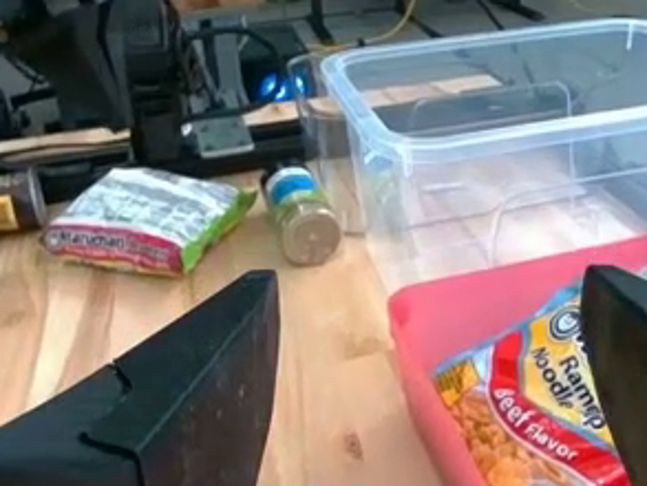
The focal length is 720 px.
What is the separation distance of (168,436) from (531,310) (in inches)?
13.95

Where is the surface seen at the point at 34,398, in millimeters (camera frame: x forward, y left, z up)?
(441, 166, -89)

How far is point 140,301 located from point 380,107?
0.706 feet

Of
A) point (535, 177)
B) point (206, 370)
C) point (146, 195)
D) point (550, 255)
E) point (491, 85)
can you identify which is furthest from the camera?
point (146, 195)

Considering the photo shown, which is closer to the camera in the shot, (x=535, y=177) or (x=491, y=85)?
(x=535, y=177)

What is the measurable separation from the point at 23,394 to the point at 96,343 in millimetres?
53

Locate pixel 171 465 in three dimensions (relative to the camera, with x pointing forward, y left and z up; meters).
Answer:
(0.069, 0.014, -0.020)

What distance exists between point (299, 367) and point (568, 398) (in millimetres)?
177

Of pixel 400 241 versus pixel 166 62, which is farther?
pixel 166 62

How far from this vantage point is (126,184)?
58.5 centimetres

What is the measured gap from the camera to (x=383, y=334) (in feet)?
1.52

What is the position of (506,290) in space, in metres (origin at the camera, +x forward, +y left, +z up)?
(0.393, -0.100, -0.026)

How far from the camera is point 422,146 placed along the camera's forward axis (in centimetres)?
34.6

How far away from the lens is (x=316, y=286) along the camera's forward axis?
0.52 metres

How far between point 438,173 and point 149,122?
374mm

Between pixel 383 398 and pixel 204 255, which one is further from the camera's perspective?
pixel 204 255

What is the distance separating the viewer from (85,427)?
6.5 centimetres

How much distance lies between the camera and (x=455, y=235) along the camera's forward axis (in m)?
0.39

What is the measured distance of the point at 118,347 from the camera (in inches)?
18.82

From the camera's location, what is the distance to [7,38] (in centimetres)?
39.5

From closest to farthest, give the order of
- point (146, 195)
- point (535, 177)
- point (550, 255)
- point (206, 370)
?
1. point (206, 370)
2. point (535, 177)
3. point (550, 255)
4. point (146, 195)

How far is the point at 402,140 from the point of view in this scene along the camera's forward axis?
1.154 feet

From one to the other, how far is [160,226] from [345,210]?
145mm
